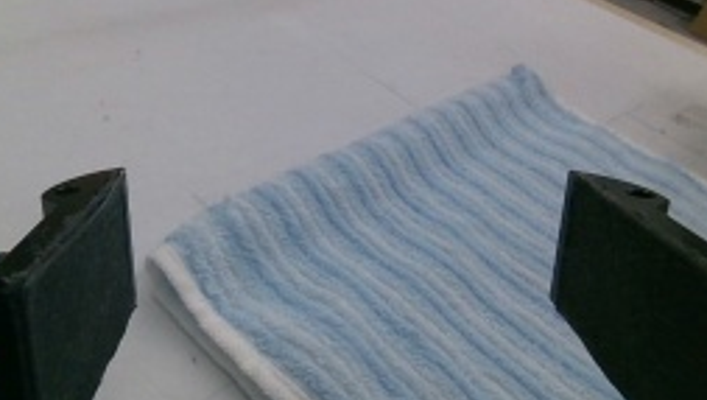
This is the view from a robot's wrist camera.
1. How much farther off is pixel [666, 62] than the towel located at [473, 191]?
21.5 centimeters.
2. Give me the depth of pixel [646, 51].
50.4 centimeters.
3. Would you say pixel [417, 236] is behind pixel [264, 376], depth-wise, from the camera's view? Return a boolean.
True
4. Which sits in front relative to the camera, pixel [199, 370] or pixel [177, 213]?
Pixel [199, 370].
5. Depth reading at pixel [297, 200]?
23.0 centimeters.
